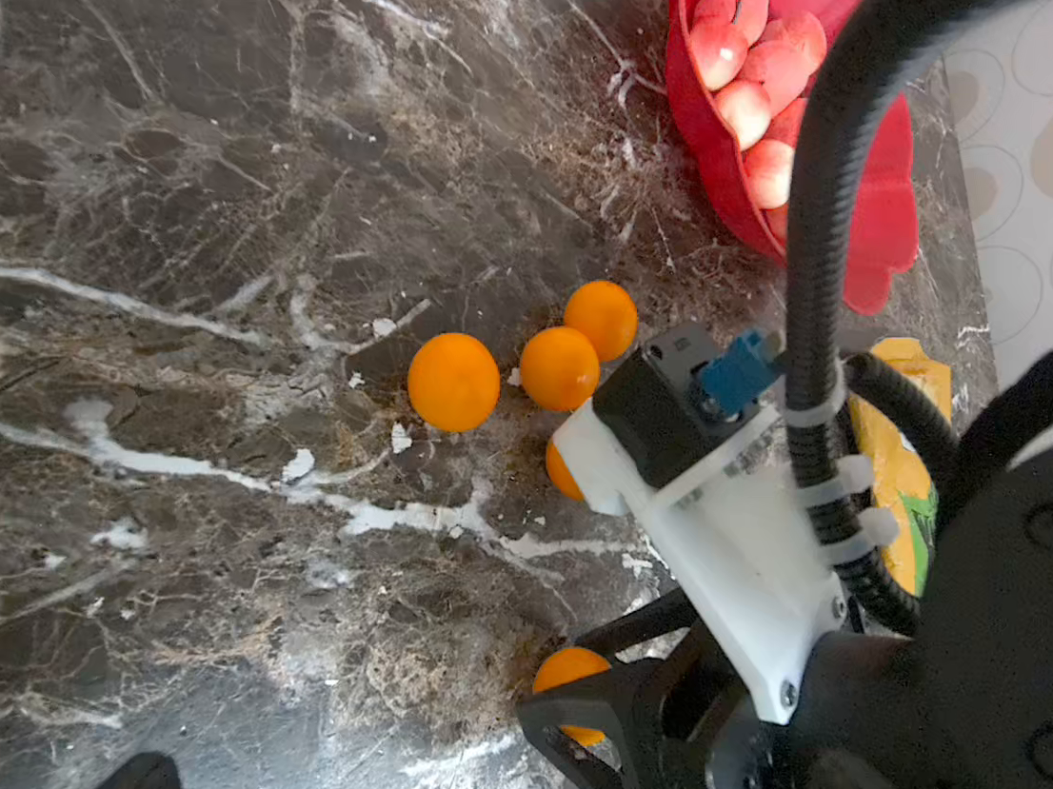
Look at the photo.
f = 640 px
Input: When swapping the small orange fruit at (452, 383) and the marble at (65, 156), which object travels toward the left of the frame: the small orange fruit at (452, 383) or the marble at (65, 156)?
A: the marble B: the small orange fruit
Output: B
Input: To separate the marble at (65, 156) from the small orange fruit at (452, 383) by inserting the gripper between them, on which side of the small orange fruit at (452, 383) does it enter in the image, right or left?
A: left B: right
Output: A
